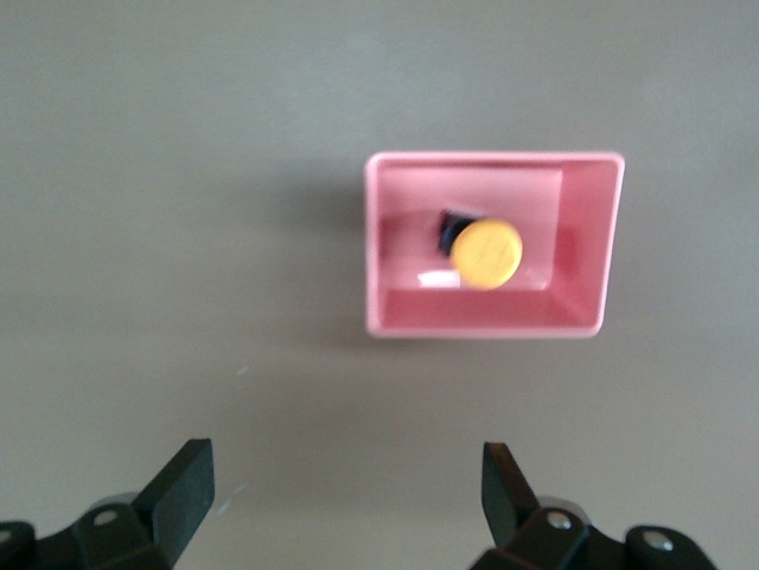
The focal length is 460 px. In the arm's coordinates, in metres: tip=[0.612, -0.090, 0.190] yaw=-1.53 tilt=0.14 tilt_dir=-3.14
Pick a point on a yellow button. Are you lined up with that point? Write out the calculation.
Yellow button: pixel (486, 252)
Where the gripper would land: (367, 300)
Gap right in the picture ≈ 0.070 m
Gap up in the picture ≈ 0.052 m
Picture right, in the arm's axes = (cos(yaw), sin(yaw)) = (cos(-1.53), sin(-1.53)) = (0.041, -0.999)
Picture up, in the arm's axes = (-sin(yaw), cos(yaw)) = (0.999, 0.041)
Move = gap right × picture right + gap up × picture up = 0.070 × (0.041, -0.999) + 0.052 × (0.999, 0.041) = (0.055, -0.068) m
Target = tip + move = (0.612, -0.090) + (0.055, -0.068) = (0.667, -0.158) m
Distance to move = √(0.055² + (-0.068)²) = 0.087 m
Lined up (within 0.02 m)? 0.087 ≥ 0.02, so no
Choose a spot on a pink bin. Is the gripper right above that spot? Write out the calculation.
Pink bin: pixel (560, 196)
Where the gripper would land: (367, 300)
Gap right in the picture ≈ 0.139 m
Gap up in the picture ≈ 0.077 m
Picture right, in the arm's axes = (cos(yaw), sin(yaw)) = (cos(-1.53), sin(-1.53)) = (0.041, -0.999)
Picture up, in the arm's axes = (-sin(yaw), cos(yaw)) = (0.999, 0.041)
Move = gap right × picture right + gap up × picture up = 0.139 × (0.041, -0.999) + 0.077 × (0.999, 0.041) = (0.083, -0.136) m
Target = tip + move = (0.612, -0.090) + (0.083, -0.136) = (0.695, -0.226) m
Distance to move = √(0.083² + (-0.136)²) = 0.159 m
Lined up (within 0.02 m)? 0.159 ≥ 0.02, so no
